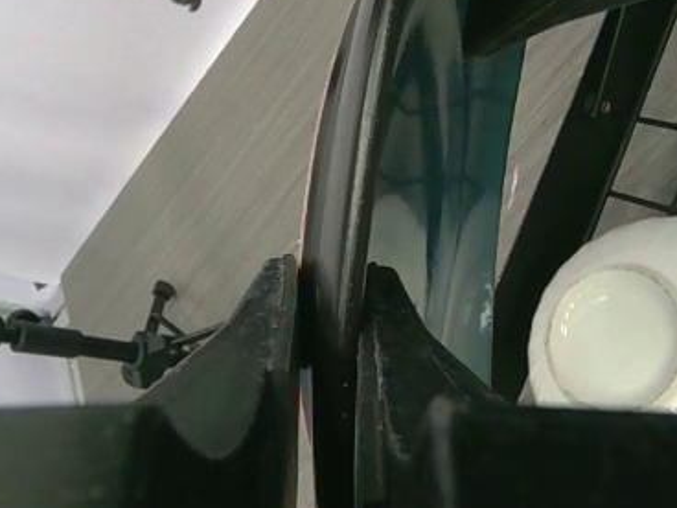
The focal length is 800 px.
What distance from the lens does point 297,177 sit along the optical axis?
58.0 centimetres

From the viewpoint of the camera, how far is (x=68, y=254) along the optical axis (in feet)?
2.680

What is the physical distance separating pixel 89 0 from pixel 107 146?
151mm

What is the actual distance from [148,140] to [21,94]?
0.414 ft

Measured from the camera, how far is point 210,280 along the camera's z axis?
2.065ft

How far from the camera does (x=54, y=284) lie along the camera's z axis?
835 millimetres

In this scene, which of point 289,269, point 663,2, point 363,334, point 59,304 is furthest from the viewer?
point 59,304

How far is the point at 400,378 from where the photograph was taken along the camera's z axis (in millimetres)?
90

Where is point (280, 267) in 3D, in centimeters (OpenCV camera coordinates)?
(-1.0, 0.2, 13.8)

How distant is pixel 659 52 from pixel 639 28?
25 millimetres

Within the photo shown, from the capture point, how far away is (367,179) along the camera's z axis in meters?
0.107

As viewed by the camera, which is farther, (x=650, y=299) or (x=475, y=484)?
(x=650, y=299)

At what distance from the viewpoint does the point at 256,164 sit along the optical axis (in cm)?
62.1

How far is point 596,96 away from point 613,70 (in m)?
0.014

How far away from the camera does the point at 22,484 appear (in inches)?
1.28

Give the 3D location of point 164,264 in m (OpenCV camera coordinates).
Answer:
(-0.148, 0.008, 0.681)

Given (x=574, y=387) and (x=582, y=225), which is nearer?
(x=574, y=387)

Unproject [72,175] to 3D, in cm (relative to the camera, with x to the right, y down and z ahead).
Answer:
(-25.3, -7.5, 75.1)

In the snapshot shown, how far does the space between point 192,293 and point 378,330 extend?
0.549 m

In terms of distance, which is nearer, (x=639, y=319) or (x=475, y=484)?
(x=475, y=484)

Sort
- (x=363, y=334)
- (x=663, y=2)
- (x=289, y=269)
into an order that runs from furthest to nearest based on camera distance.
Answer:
(x=663, y=2) → (x=289, y=269) → (x=363, y=334)

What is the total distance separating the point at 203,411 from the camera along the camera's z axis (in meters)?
0.080
